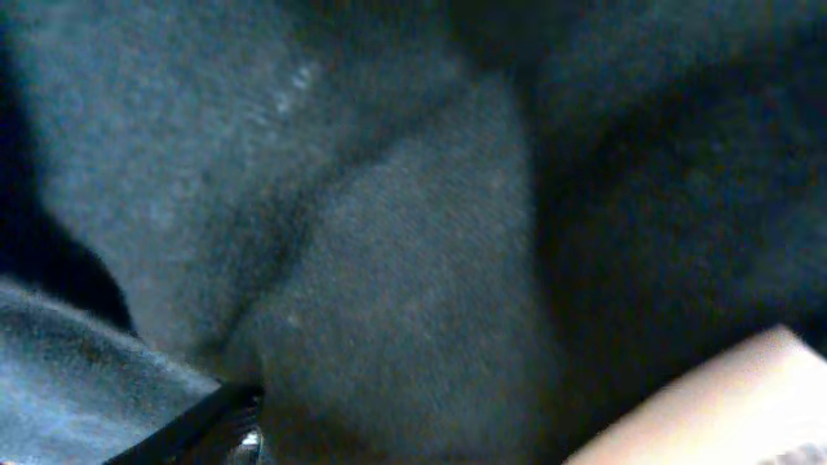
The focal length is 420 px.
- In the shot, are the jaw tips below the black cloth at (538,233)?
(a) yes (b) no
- a
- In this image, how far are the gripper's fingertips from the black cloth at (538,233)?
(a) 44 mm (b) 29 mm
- a
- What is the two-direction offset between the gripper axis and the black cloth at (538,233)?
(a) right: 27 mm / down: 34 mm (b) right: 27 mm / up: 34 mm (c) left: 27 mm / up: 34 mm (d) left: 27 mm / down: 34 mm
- b
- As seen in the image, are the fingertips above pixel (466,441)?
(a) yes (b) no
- a
